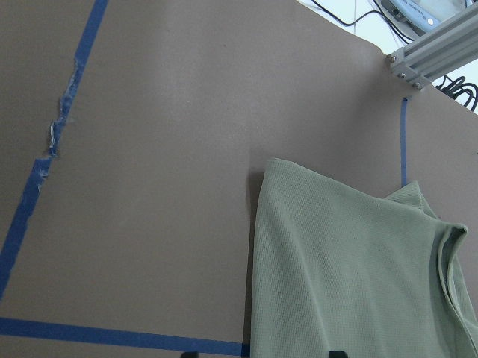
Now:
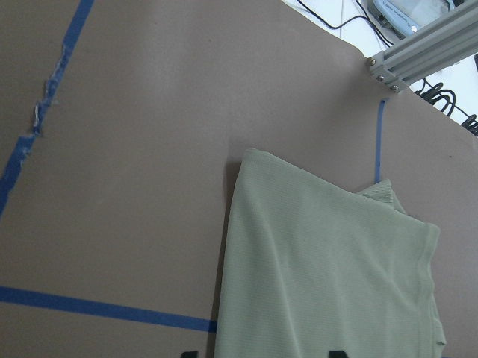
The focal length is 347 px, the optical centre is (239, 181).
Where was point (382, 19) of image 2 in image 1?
[397, 13]
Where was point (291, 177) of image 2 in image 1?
[317, 186]
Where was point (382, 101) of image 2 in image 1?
[405, 99]
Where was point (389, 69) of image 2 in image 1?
[411, 66]
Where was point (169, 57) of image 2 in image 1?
[185, 66]
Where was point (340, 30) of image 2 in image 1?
[354, 26]
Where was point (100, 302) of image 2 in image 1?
[127, 331]
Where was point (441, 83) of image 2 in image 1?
[463, 77]
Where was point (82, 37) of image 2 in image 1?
[95, 50]
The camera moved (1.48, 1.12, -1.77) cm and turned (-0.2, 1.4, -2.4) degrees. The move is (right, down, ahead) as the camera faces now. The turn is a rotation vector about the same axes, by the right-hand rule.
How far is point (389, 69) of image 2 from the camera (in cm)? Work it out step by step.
In image 1: (411, 66)
Lens distortion: small
Without the rotation = (411, 66) rotated by (0.2, -1.4, 2.4) degrees = (405, 73)
Parallax in x = 405 - 389 = 16 px
Pixels from centre = 405 - 239 = 166 px
Depth = (focal length · move right - pixels from centre · move ahead) / parallax = (347 · 1.48 - 166 · (-1.77)) / 16 = (513.56 - (-293.82)) / 16 = 807.38 / 16 = 50.5 cm
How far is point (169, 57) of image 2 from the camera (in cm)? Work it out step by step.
In image 1: (185, 66)
Lens distortion: small
Without the rotation = (185, 66) rotated by (0.2, -1.4, 2.4) degrees = (181, 62)
Parallax in x = 181 - 169 = 12 px
Pixels from centre = 181 - 239 = -58 px
Depth = (focal length · move right - pixels from centre · move ahead) / parallax = (347 · 1.48 - (-58) · (-1.77)) / 12 = (513.56 - 102.66) / 12 = 410.9 / 12 = 34.2 cm
